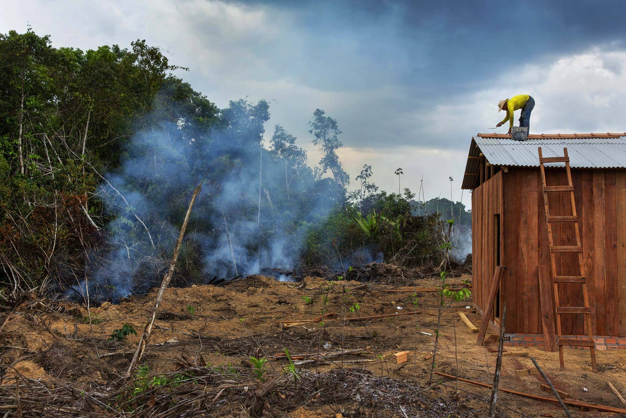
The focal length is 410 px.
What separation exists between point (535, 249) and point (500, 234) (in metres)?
0.58

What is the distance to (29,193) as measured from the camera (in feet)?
36.0

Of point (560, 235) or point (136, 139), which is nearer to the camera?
point (560, 235)

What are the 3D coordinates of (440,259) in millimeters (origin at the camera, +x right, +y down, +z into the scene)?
(5331, 2123, 17312)

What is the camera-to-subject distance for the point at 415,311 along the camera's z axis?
9.65m

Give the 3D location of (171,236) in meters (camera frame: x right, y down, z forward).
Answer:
(-5.09, 1.01, 14.92)

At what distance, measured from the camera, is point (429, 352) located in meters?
6.33

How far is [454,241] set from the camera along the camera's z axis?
77.6 feet

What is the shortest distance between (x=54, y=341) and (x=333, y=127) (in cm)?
2646

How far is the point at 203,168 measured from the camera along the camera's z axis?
57.3 ft

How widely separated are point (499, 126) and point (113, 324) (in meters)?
9.41

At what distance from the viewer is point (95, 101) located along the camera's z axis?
48.6 feet

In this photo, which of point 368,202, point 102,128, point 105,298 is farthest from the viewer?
point 368,202

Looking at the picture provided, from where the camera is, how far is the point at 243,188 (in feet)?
61.1

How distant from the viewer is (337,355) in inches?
241

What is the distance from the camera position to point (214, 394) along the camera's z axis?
151 inches

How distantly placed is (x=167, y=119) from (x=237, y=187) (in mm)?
4003

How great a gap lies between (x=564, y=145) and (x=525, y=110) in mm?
1111

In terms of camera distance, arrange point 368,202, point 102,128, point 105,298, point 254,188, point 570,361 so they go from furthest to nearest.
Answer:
point 368,202 → point 254,188 → point 102,128 → point 105,298 → point 570,361

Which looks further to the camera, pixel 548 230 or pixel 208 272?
pixel 208 272

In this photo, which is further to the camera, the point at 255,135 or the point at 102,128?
the point at 255,135

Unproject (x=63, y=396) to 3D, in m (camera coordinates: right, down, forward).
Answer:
(-2.29, 1.71, 3.79)

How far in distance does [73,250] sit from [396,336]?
352 inches
